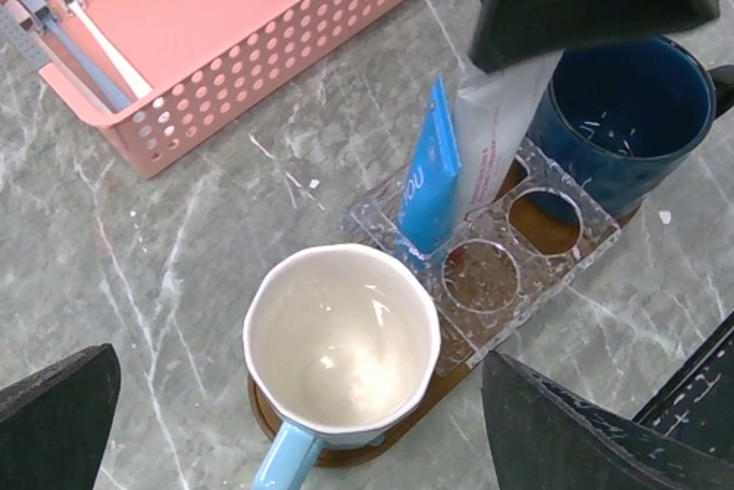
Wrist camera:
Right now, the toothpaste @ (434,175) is 0.151 metres from the gripper tips.
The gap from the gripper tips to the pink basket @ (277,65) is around 0.349 metres.
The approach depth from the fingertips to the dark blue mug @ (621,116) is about 0.261 metres.
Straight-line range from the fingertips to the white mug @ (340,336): 0.189 metres.
